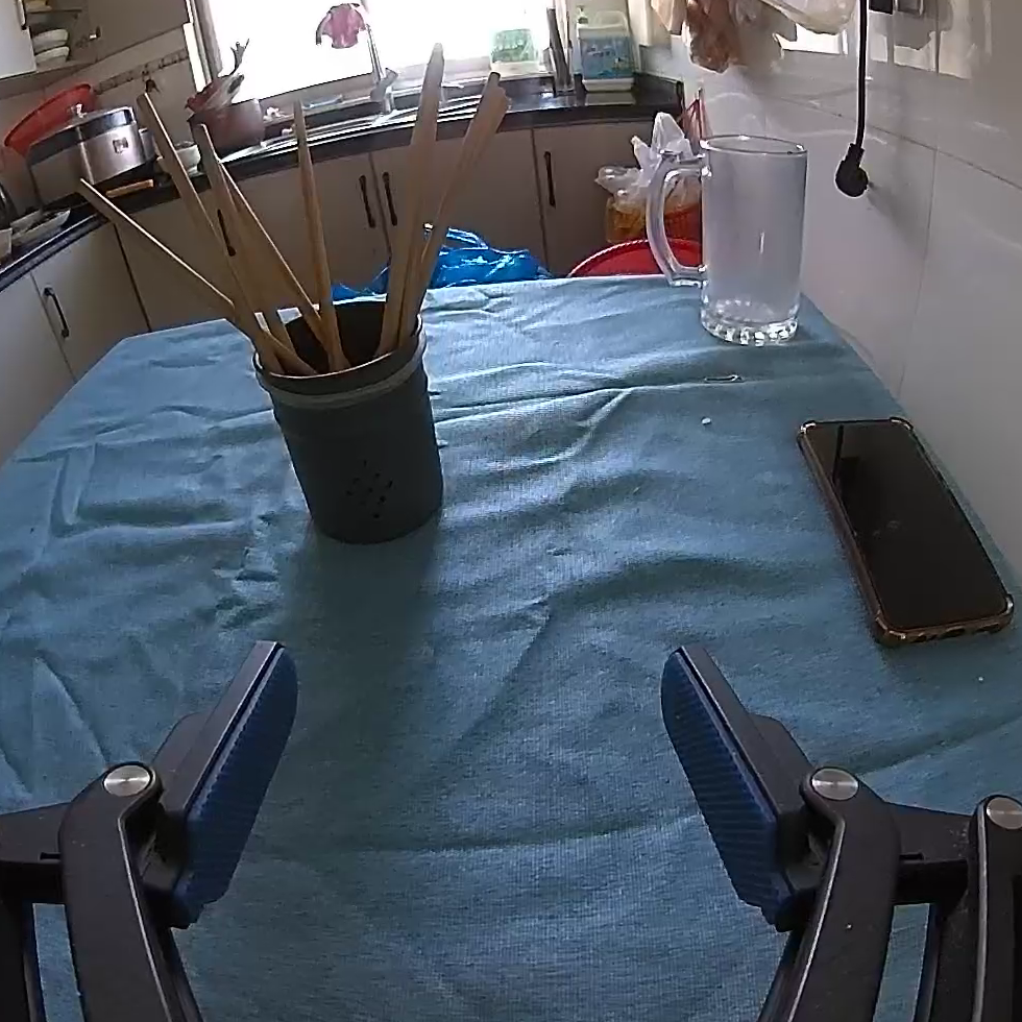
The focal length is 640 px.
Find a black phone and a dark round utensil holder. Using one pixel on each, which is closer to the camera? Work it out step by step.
Black phone: at (920, 561), depth ≈ 25.3 cm
Dark round utensil holder: at (359, 429), depth ≈ 28.3 cm
Comparison: 25.3 < 28.3
Answer: black phone
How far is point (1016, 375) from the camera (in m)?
0.359
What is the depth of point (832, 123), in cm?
57.1
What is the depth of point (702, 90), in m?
1.024
